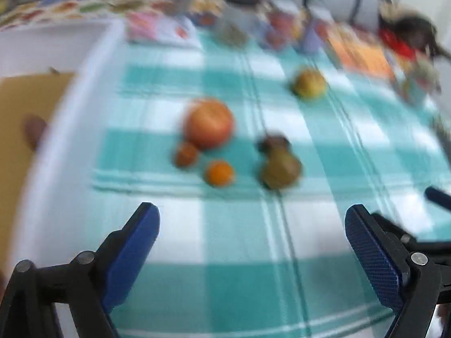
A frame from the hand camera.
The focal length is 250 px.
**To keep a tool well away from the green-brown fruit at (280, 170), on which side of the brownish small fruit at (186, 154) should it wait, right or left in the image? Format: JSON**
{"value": "left"}

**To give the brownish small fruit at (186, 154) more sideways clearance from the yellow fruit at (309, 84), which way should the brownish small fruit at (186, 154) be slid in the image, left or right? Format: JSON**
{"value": "left"}

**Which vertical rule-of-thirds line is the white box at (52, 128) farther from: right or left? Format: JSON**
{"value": "right"}

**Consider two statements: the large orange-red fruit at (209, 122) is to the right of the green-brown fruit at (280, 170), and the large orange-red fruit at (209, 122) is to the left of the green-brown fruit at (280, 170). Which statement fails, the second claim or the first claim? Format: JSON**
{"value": "the first claim"}

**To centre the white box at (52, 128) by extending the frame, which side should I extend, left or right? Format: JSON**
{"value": "left"}

